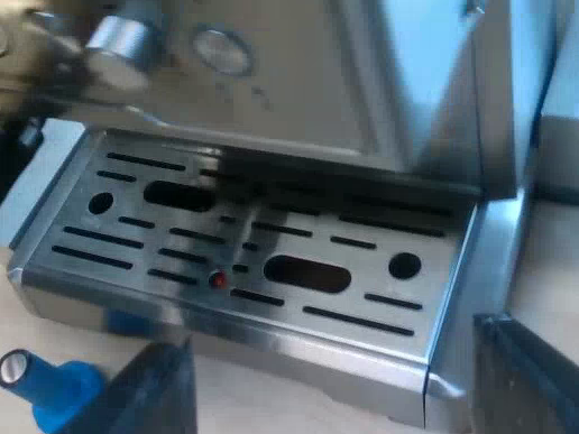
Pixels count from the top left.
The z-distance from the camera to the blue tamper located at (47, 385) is 0.42 metres.
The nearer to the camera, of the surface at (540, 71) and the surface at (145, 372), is the surface at (145, 372).
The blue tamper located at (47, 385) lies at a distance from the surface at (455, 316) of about 0.25 metres.
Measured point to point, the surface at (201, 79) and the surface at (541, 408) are 0.15 metres apart.
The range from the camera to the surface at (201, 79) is 0.21 metres.
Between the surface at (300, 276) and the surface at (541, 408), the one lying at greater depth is the surface at (300, 276).
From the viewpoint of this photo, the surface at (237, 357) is 0.42 metres away.
